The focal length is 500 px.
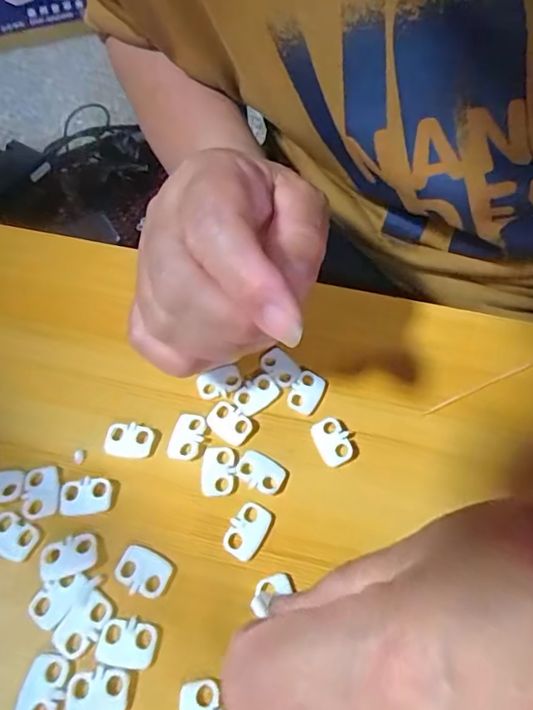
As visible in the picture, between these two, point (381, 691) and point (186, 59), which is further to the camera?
point (186, 59)

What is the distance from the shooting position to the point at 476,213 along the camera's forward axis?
19.3 centimetres

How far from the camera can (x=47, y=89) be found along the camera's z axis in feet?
3.937

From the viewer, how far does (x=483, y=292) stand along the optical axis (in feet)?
0.813

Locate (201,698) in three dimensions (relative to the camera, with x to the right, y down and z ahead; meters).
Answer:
(-0.019, 0.104, 0.171)

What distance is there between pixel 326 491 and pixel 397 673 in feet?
0.308

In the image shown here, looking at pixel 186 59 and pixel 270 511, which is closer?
pixel 270 511

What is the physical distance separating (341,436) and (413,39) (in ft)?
0.521

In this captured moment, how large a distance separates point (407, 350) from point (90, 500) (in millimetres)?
144

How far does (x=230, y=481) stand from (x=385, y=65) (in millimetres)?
173

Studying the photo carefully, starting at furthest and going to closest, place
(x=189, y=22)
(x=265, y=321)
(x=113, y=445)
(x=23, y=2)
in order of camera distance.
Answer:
(x=23, y=2) → (x=189, y=22) → (x=113, y=445) → (x=265, y=321)

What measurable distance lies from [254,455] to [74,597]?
7.5cm

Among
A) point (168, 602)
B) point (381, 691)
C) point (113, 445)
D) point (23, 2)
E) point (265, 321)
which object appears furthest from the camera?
point (23, 2)

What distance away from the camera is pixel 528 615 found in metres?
0.105

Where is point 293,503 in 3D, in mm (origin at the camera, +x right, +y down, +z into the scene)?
(11, 55, 197)

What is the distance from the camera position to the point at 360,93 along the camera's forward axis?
7.23 inches

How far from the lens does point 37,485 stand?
203 mm

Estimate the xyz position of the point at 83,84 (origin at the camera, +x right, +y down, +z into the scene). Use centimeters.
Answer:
(-46.9, -69.7, 121.9)

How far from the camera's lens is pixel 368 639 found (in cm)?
11.2

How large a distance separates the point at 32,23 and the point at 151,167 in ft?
3.492

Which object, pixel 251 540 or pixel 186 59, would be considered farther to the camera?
pixel 186 59

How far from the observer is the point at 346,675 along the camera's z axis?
111mm

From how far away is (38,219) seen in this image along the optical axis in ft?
1.764
